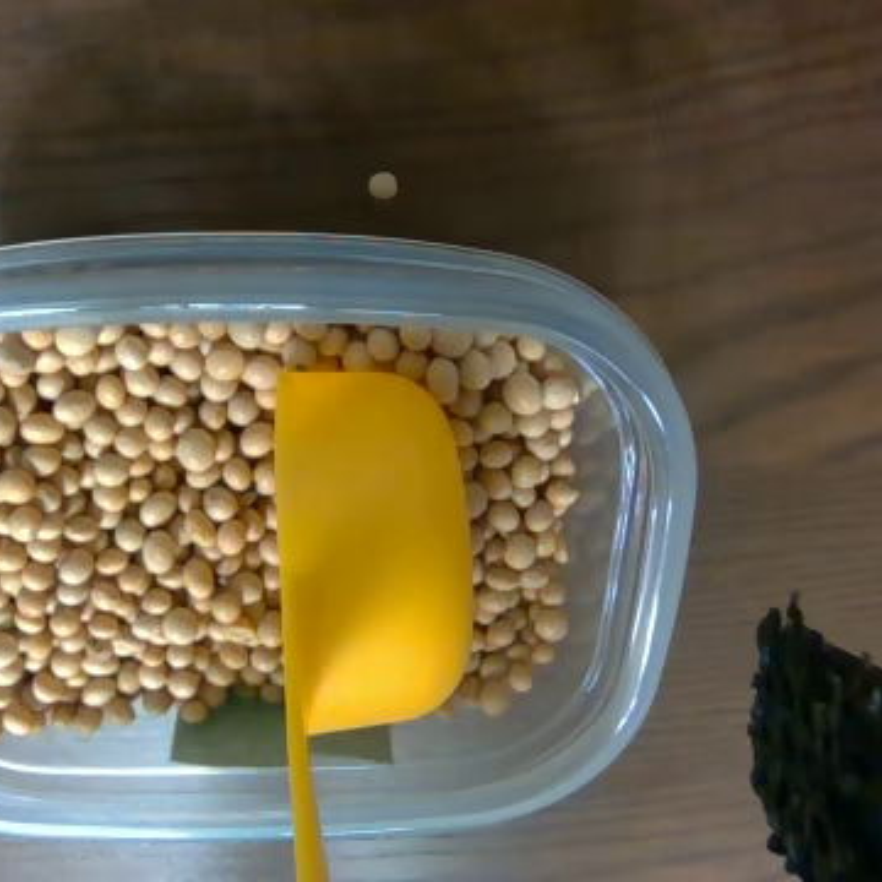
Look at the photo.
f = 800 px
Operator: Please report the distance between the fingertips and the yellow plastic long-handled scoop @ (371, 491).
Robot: 47 millimetres
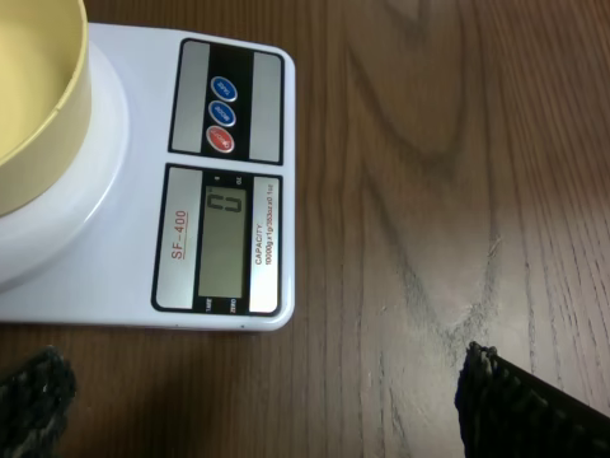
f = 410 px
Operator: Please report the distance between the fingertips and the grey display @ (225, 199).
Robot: 111 millimetres
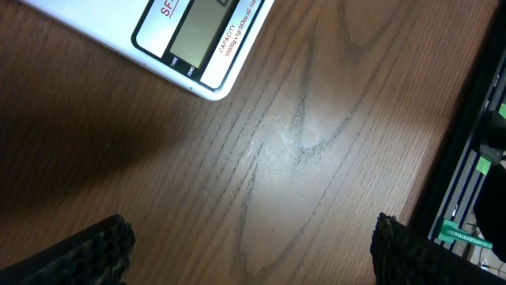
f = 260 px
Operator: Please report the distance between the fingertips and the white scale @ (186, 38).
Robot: 111 millimetres
